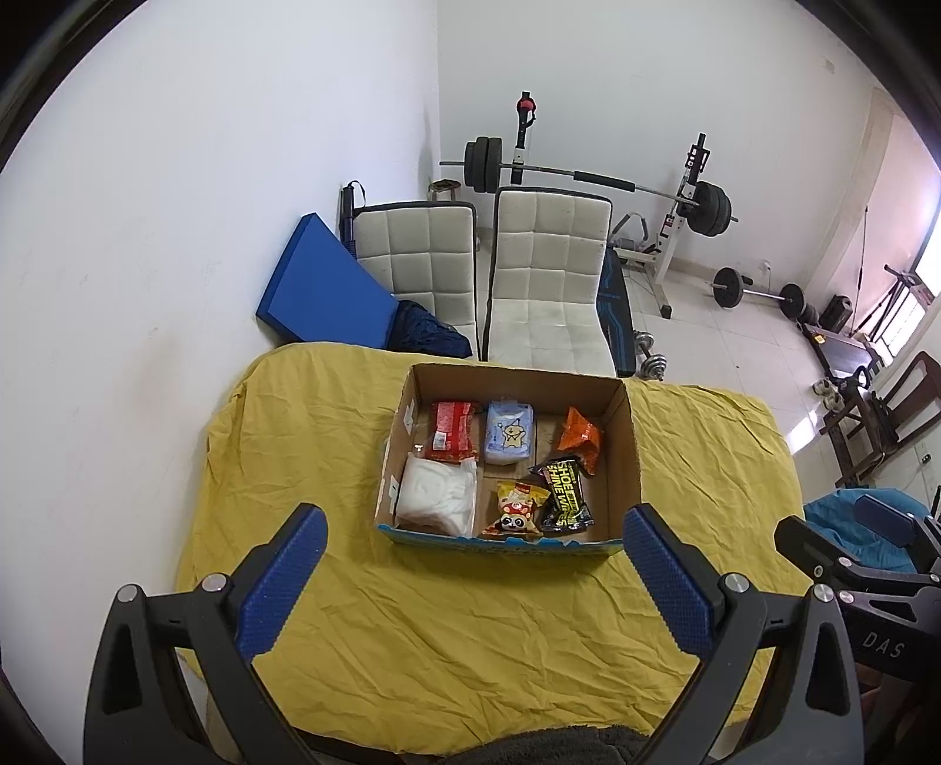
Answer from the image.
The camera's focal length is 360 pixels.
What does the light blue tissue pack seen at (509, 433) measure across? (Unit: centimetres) Looks like 7.8 cm.
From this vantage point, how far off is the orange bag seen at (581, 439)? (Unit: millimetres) Approximately 534 mm.
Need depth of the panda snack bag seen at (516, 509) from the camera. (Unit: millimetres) The panda snack bag seen at (516, 509) sits about 488 mm away.
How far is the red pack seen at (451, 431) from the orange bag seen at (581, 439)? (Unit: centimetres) Somewhere around 20.1 cm.
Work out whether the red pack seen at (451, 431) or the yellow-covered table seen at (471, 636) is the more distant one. Probably the red pack.
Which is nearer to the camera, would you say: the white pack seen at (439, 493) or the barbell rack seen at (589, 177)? It looks like the white pack is nearer.
